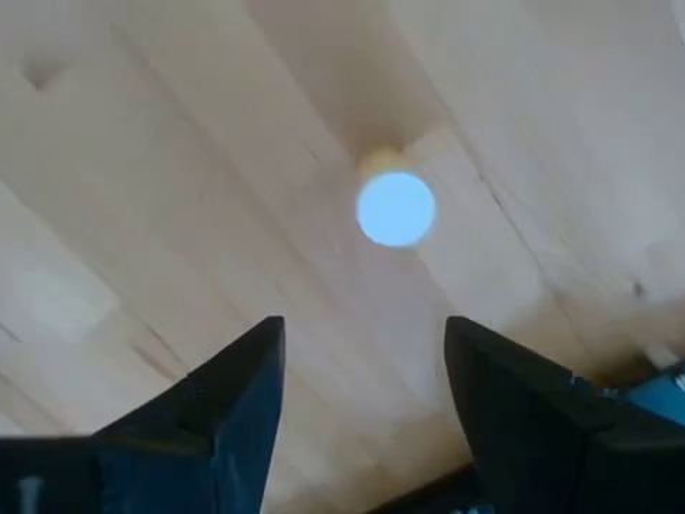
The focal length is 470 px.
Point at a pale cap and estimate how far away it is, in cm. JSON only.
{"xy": [396, 209], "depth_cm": 15.6}
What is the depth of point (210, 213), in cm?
22.3
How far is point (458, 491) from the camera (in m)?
0.283
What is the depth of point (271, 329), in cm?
9.5
